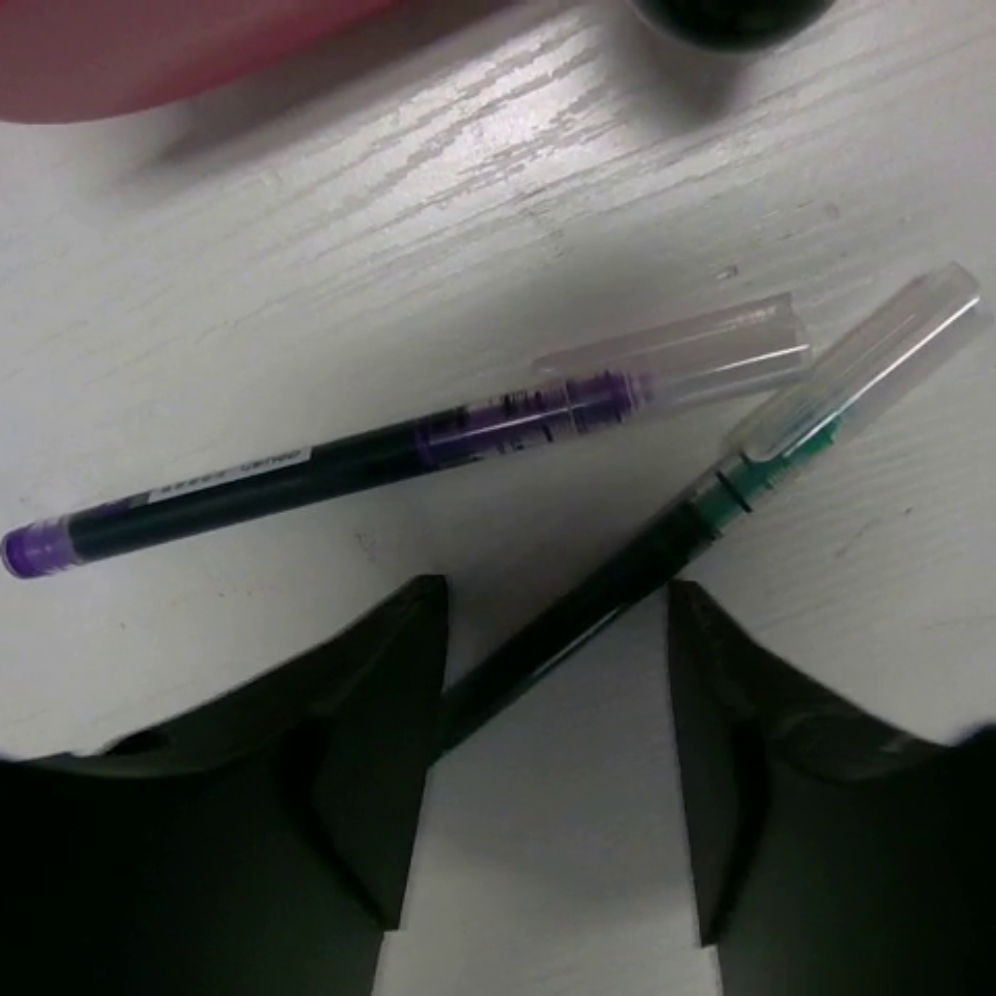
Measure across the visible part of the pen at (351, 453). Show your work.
Real span ≈ 14.4 cm
Edge pixels: (1, 546), (799, 335)
Span in the image = √((799 - 1)² + (546 - 335)²) = 825 px
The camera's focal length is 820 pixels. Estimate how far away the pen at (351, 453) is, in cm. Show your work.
Depth = focal length × real span / span in the image = 820 × 14.4 / 825 = 14.3 cm
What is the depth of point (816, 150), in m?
0.129
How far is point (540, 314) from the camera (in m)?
0.136
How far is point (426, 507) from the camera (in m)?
0.146
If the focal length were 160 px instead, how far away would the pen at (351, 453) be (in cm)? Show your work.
Depth = focal length × real span / span in the image = 160 × 14.4 / 825 = 2.8 cm
